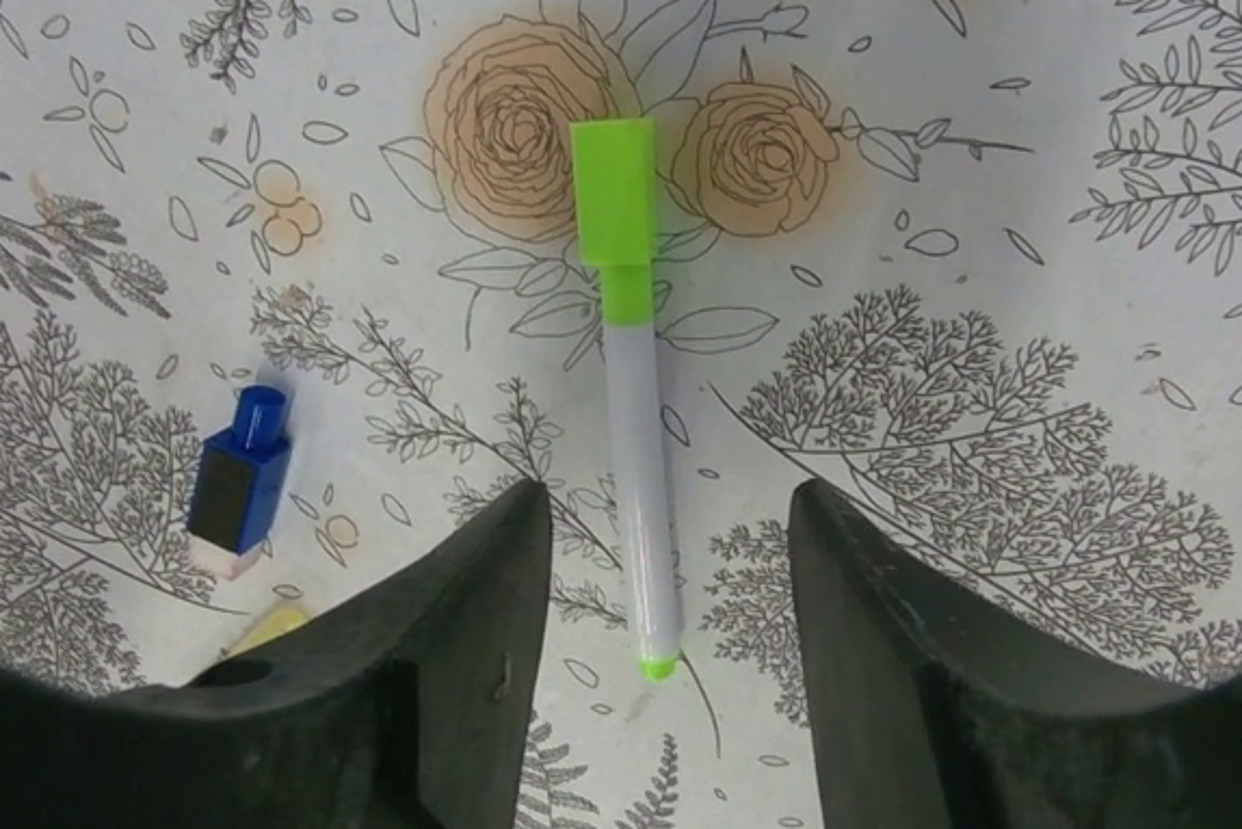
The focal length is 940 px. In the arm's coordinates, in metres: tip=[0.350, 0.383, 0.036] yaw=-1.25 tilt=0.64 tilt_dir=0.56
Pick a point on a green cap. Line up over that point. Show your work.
Green cap: at (615, 211)
Spot straight below the gripper: (697, 443)
Gap right in the picture ≈ -0.012 m
Gap up in the picture ≈ 0.044 m
Picture right, in the arm's axes = (cos(yaw), sin(yaw)) = (cos(-1.25), sin(-1.25)) = (0.315, -0.949)
Picture up, in the arm's axes = (-sin(yaw), cos(yaw)) = (0.949, 0.315)
Move = gap right × picture right + gap up × picture up = -0.012 × (0.315, -0.949) + 0.044 × (0.949, 0.315) = (0.038, 0.025) m
Goal = tip + move = (0.350, 0.383) + (0.038, 0.025) = (0.388, 0.408) m
Length of the move = √(0.038² + 0.025²) = 0.045 m
Already lined up (within 0.02 m)? 0.045 ≥ 0.02, so no
